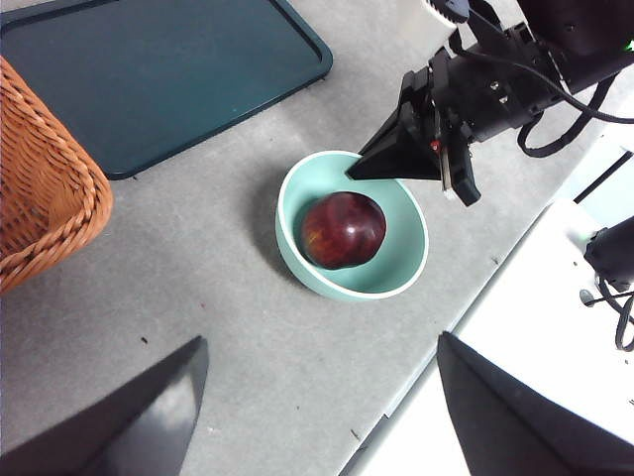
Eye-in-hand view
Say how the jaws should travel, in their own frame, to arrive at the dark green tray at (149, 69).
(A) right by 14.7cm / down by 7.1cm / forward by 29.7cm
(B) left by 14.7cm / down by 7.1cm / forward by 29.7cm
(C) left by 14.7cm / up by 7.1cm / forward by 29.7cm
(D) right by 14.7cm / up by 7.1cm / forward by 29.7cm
(C) left by 14.7cm / up by 7.1cm / forward by 29.7cm

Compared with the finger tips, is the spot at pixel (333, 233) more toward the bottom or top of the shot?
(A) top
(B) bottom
(A) top

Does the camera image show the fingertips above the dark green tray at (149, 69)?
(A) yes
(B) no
(B) no

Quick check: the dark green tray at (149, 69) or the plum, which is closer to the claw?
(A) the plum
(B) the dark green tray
(A) the plum

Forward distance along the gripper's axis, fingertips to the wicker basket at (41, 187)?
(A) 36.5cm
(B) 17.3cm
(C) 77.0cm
(B) 17.3cm

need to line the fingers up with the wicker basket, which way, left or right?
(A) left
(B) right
(A) left

